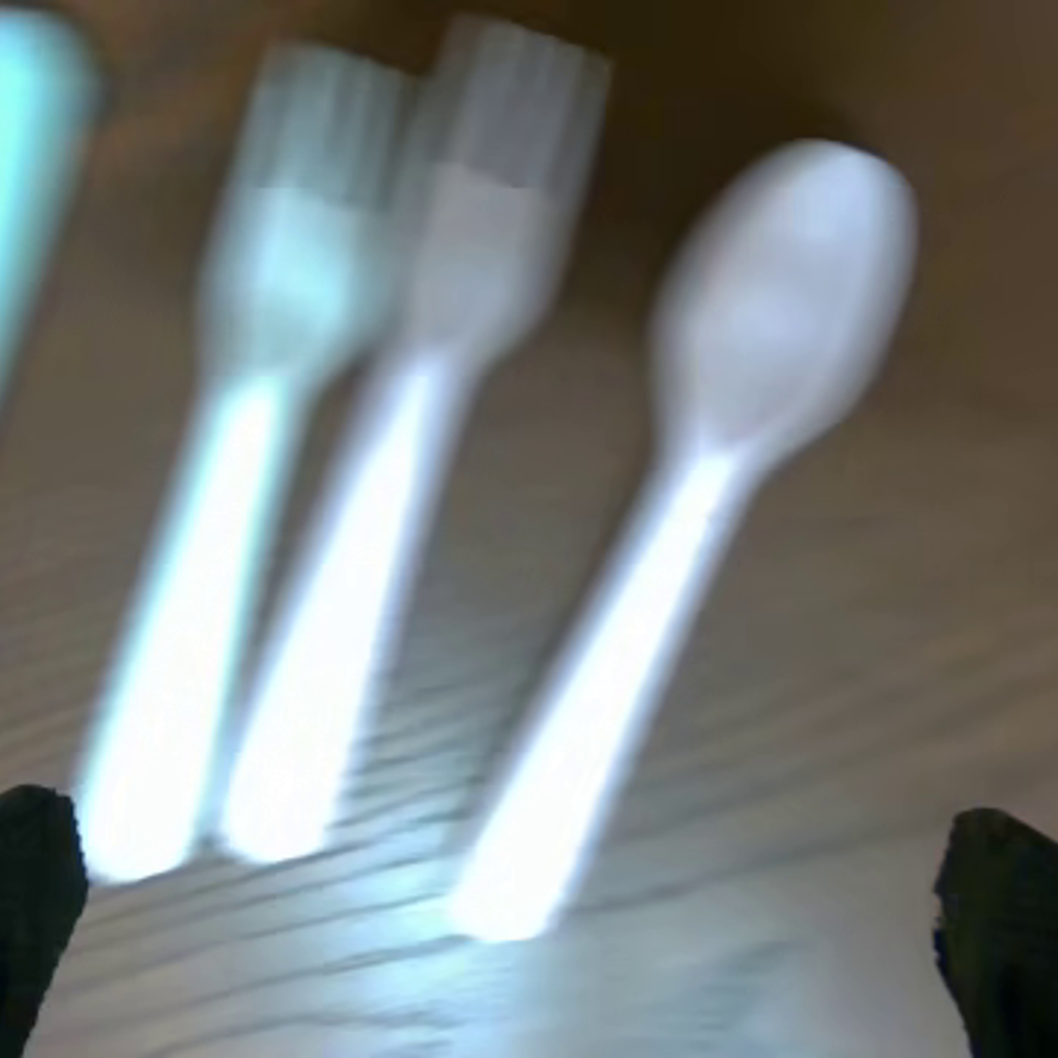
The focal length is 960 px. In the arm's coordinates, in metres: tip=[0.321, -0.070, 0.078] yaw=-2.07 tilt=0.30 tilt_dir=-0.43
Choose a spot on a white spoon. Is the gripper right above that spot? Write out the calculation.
White spoon: pixel (783, 298)
Spot straight below the gripper: (515, 647)
Offset right in the image ≈ 0.047 m
Offset up in the image ≈ 0.066 m
Image right, in the arm's axes = (cos(yaw), sin(yaw)) = (cos(-2.07), sin(-2.07)) = (-0.479, -0.878)
Image up, in the arm's axes = (-sin(yaw), cos(yaw)) = (0.878, -0.479)
Move = offset right · image right + offset up · image up = 0.047 · (-0.479, -0.878) + 0.066 · (0.878, -0.479) = (0.035, -0.073) m
Goal = tip + move = (0.321, -0.070) + (0.035, -0.073) = (0.356, -0.143) m
Distance to move = √(0.035² + (-0.073)²) = 0.081 m
Lined up (within 0.02 m)? 0.081 ≥ 0.02, so no
